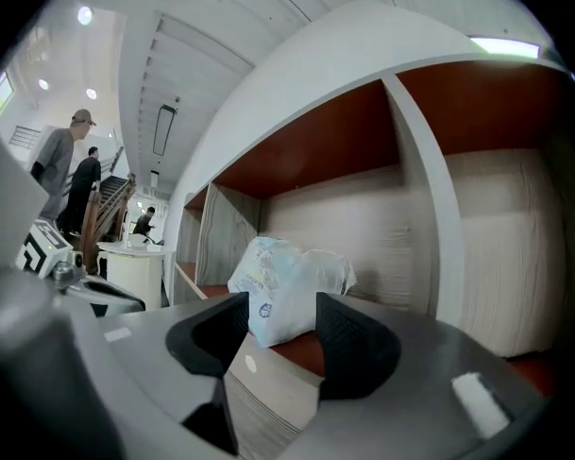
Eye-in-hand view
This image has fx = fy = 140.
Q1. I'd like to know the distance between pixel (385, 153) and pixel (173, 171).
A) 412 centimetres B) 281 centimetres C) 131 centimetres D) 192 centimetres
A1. A

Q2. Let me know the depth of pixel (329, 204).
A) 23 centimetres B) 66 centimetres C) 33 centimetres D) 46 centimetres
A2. A

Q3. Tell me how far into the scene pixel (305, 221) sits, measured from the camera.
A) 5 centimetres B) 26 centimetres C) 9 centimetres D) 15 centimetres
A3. B

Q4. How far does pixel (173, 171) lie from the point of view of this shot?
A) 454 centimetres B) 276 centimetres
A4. B

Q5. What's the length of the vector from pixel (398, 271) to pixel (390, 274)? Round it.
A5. 1 centimetre.

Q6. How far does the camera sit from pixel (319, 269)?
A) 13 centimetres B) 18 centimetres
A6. A

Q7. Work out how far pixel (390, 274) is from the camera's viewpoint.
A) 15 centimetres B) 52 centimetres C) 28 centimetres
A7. A

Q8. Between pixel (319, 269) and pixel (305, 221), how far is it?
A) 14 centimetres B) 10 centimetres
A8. A

